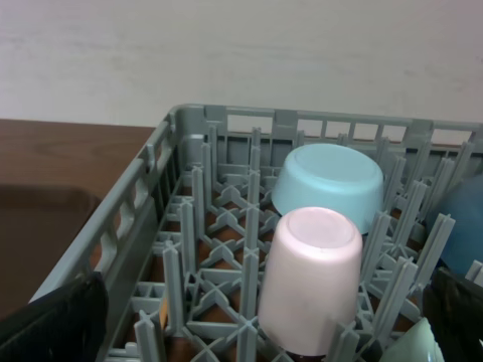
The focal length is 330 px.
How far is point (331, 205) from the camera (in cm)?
29.5
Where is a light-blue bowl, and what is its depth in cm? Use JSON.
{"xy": [329, 179], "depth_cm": 29.9}
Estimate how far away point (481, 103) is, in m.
0.594
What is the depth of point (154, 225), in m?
0.328
